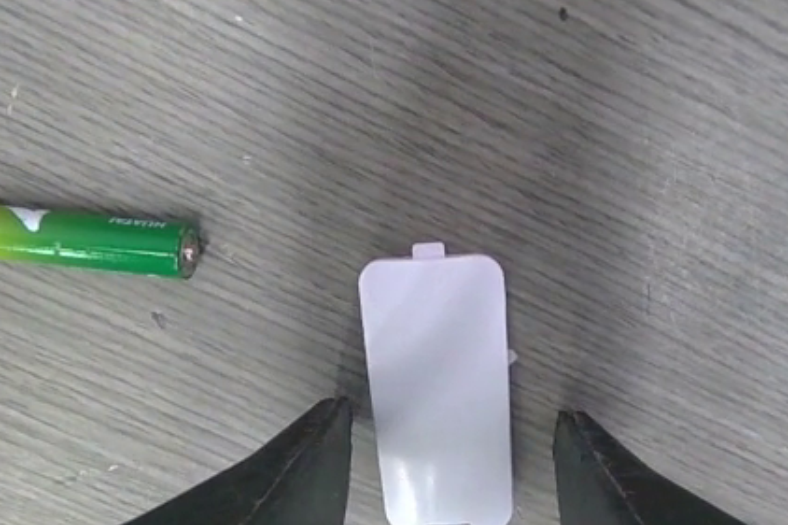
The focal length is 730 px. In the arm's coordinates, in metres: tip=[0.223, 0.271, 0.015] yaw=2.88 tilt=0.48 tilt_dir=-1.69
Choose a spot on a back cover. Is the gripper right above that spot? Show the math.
Back cover: pixel (437, 376)
Where the gripper would land: (450, 418)
Offset right in the picture: about -0.003 m
Offset up in the picture: about 0.010 m
Picture right, in the arm's axes = (cos(yaw), sin(yaw)) = (cos(2.88), sin(2.88)) = (-0.966, 0.259)
Picture up, in the arm's axes = (-sin(yaw), cos(yaw)) = (-0.259, -0.966)
Move = offset right * picture right + offset up * picture up = -0.003 * (-0.966, 0.259) + 0.010 * (-0.259, -0.966) = (0.000, -0.010) m
New position = tip + move = (0.223, 0.271) + (0.000, -0.010) = (0.223, 0.261) m
Length of the move = sqrt(0.000^2 + (-0.010)^2) = 0.010 m
Lined up (within 0.02 m)? 0.010 < 0.02, so yes
